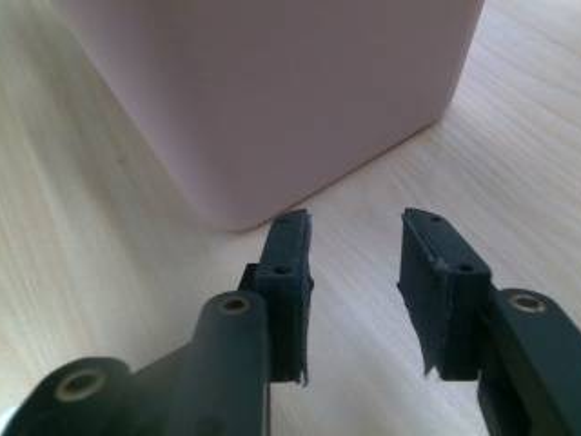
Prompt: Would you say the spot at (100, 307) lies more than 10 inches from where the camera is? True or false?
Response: False.

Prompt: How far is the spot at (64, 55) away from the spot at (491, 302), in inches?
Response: 12.1

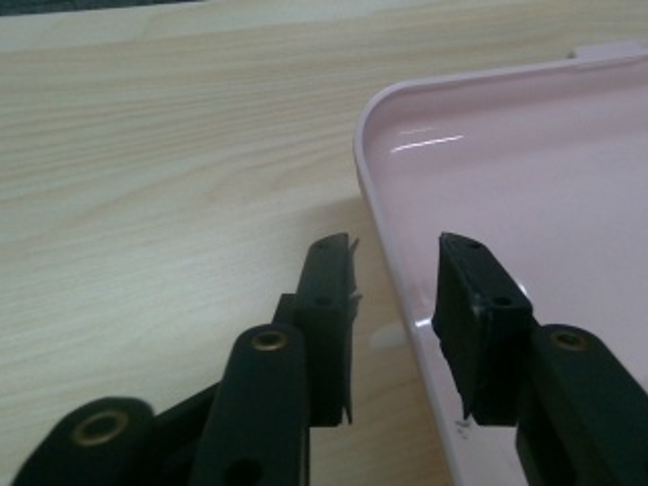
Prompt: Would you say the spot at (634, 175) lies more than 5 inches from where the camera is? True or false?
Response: True.

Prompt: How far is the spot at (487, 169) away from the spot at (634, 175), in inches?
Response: 3.1

